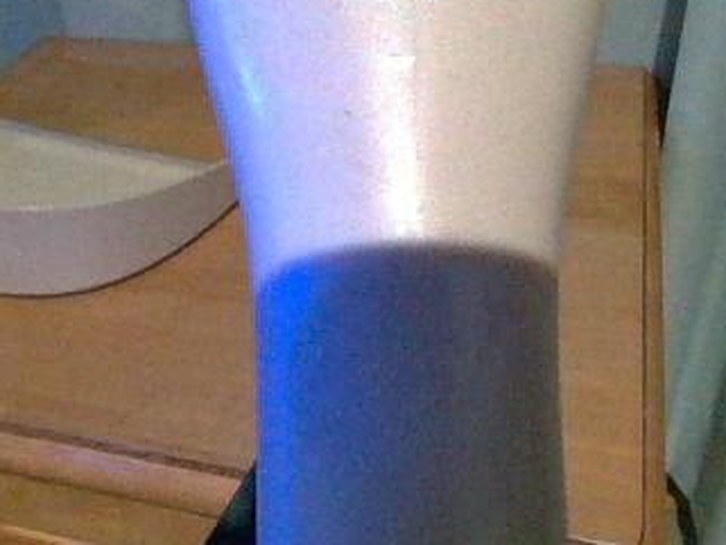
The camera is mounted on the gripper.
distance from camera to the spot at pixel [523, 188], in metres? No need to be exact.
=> 0.07 metres
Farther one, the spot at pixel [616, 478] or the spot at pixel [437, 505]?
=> The spot at pixel [616, 478]
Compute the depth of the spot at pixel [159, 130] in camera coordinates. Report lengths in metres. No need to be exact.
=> 0.62 metres
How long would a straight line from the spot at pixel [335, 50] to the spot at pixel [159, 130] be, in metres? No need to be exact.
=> 0.57 metres
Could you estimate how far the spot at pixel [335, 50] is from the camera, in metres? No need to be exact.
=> 0.07 metres
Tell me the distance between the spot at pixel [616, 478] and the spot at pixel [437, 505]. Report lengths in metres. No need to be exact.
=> 0.34 metres
